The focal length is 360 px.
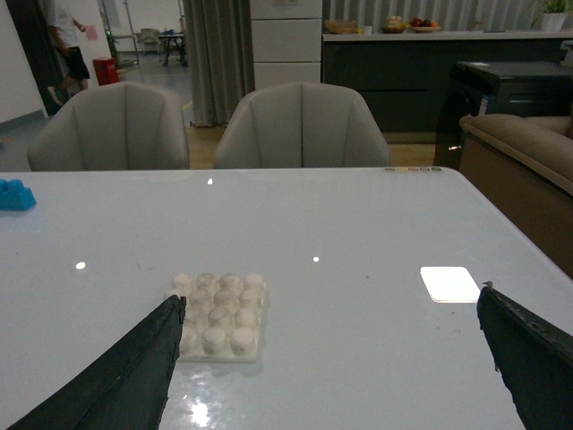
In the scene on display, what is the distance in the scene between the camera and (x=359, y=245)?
59.8cm

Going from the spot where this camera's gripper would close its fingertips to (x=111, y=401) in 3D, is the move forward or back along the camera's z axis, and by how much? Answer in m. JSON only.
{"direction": "back", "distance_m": 0.033}

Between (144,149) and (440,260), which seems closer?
(440,260)

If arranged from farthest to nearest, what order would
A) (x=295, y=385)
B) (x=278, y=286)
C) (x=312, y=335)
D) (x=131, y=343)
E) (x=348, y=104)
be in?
(x=348, y=104)
(x=278, y=286)
(x=312, y=335)
(x=295, y=385)
(x=131, y=343)

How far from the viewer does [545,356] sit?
0.07 m

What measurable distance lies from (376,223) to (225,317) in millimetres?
344

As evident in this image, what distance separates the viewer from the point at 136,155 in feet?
3.33

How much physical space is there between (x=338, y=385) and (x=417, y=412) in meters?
0.08

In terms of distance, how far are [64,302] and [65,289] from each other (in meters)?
0.03

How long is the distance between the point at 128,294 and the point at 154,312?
1.453ft

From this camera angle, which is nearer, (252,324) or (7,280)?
(252,324)

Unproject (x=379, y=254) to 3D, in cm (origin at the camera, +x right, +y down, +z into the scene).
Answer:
(14.8, 5.7, 57.1)

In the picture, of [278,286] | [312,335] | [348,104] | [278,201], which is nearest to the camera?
[312,335]

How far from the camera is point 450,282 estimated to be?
51.0cm

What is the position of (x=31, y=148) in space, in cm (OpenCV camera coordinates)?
(-70.7, -19.7, 97.9)

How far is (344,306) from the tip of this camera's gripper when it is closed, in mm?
386

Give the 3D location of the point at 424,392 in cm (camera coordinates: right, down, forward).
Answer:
(14.1, 17.7, 36.1)

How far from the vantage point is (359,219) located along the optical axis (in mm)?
674

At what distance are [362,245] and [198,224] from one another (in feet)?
0.98

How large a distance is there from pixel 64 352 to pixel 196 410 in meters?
0.18

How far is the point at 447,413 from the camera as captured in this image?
342mm

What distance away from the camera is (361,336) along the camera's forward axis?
1.397ft

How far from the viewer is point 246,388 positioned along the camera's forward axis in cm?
36.5

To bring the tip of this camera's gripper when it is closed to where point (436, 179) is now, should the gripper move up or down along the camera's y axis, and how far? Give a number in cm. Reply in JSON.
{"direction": "up", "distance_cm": 11.5}

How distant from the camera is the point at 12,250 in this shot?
1.933ft

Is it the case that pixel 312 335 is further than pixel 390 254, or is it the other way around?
pixel 390 254

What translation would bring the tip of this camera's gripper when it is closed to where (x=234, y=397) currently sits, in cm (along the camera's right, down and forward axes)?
(-6.1, 15.7, 25.6)
